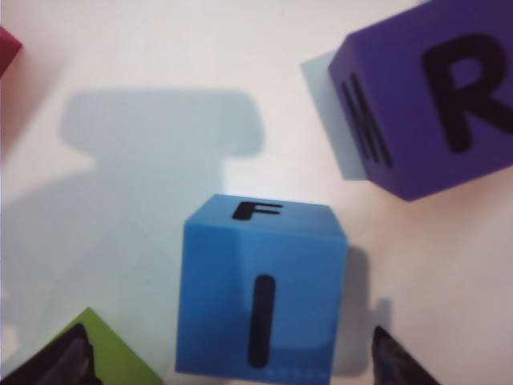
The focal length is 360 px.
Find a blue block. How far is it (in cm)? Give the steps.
Pixel: (264, 264)
Opposite edges: (181, 282), (340, 298)
Size in pixels = √((340 - 181)² + (298 - 282)²) = 160 px
Actual size ≈ 4.9 cm
Depth = focal length · actual size / size in pixels = 360 · 4.9 / 160 = 11.0 cm
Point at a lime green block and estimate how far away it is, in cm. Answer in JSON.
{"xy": [118, 366], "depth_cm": 16.0}
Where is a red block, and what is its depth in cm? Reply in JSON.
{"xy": [10, 46], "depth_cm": 14.8}
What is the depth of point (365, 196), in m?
0.156
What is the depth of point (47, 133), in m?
0.159
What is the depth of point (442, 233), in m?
0.156
